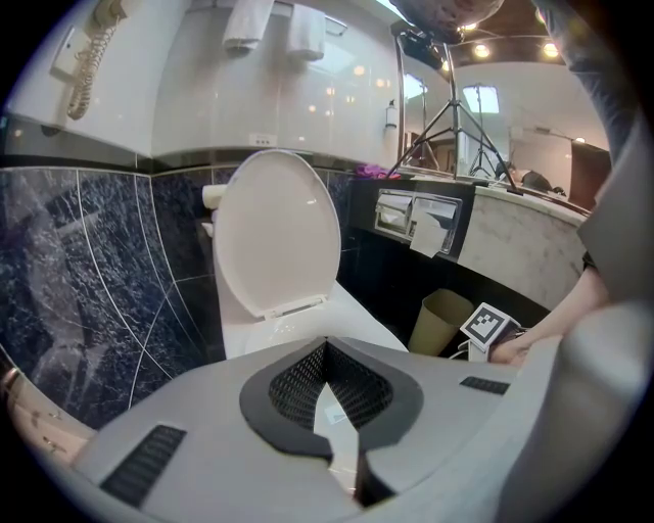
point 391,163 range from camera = 78.5 centimeters
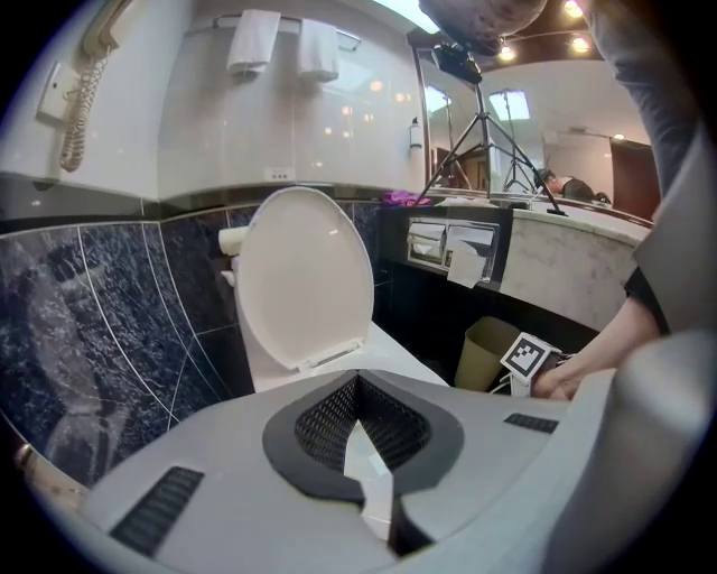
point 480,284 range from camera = 43.5 centimeters
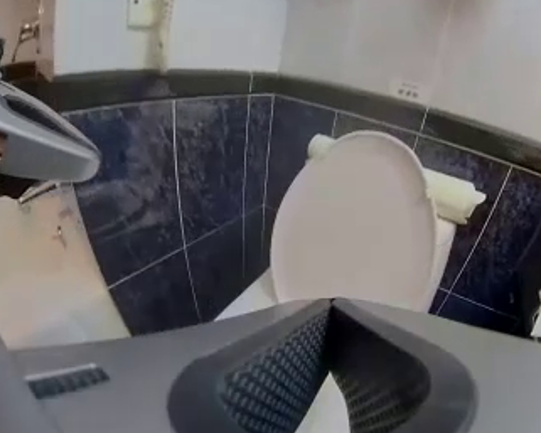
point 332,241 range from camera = 52.6 centimeters
